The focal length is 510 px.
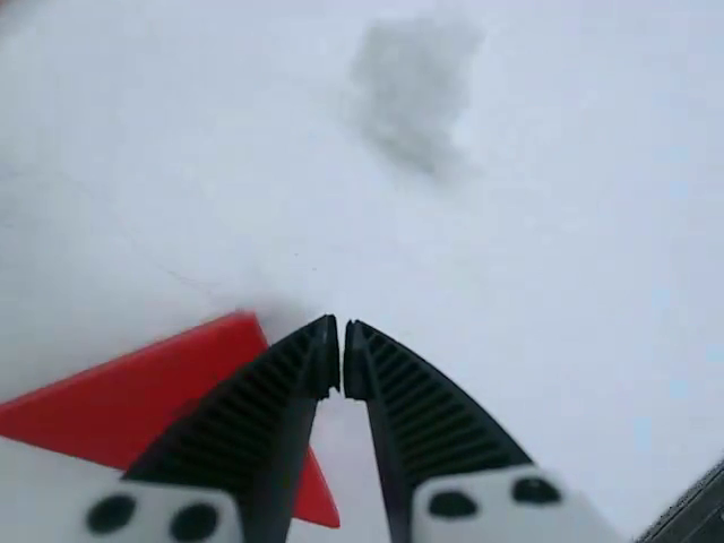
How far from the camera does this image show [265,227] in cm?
14.6

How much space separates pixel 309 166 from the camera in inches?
5.71

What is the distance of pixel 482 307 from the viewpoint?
0.544ft

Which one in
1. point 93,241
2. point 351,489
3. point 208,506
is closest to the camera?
point 208,506

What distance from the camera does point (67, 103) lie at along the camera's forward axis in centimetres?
13.1

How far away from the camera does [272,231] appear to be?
14.7cm

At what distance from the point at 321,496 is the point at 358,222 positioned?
9.1cm

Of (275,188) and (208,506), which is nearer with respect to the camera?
(208,506)

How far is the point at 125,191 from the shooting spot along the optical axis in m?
0.137

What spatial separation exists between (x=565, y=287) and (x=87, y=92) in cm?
15.1

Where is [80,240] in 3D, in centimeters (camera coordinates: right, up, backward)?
(-7.8, 0.8, -13.7)

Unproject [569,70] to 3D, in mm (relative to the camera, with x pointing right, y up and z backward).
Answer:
(59, 61, -155)

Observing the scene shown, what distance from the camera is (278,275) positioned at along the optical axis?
0.151 meters

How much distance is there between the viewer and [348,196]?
15.0 centimetres

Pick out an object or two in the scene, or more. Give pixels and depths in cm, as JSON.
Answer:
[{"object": "red triangle", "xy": [136, 397], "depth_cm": 14.7}]

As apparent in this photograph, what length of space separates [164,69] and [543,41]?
108 millimetres

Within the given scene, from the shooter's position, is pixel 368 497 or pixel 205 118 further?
pixel 368 497
